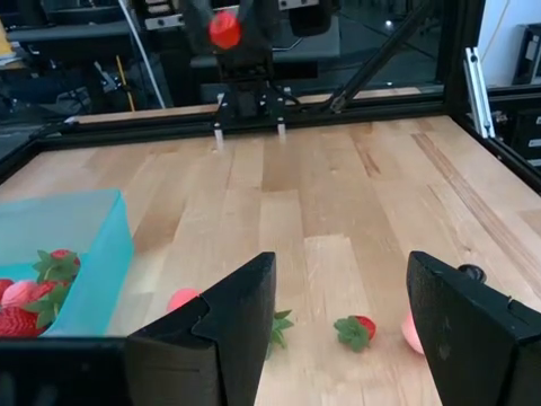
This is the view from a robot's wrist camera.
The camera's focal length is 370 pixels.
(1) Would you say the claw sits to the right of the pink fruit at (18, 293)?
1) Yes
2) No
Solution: 1)
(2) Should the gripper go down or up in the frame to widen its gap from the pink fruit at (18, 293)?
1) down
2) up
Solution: 2)
